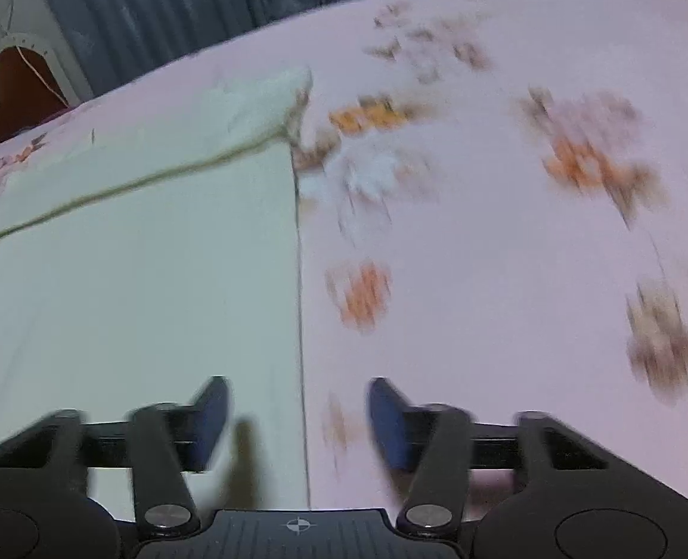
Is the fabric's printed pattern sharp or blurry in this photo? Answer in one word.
Blurry
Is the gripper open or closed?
It is open
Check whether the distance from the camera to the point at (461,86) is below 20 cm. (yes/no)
no
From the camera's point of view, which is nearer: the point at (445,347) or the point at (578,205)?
the point at (445,347)
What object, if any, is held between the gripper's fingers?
Nothing
